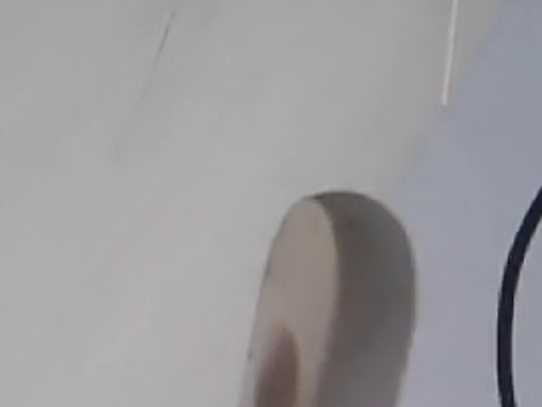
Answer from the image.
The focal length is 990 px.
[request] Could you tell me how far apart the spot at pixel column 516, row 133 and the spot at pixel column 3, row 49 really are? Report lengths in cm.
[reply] 61.9 cm.
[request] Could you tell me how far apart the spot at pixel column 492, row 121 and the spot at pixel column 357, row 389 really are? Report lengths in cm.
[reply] 78.8 cm.
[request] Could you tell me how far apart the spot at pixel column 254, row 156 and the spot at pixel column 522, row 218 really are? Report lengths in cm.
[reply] 34.8 cm.
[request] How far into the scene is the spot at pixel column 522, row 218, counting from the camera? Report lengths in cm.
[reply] 79.4 cm.
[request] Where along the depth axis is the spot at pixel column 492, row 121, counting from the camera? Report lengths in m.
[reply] 0.864 m.
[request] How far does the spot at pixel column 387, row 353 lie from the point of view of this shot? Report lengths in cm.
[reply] 10.3 cm.
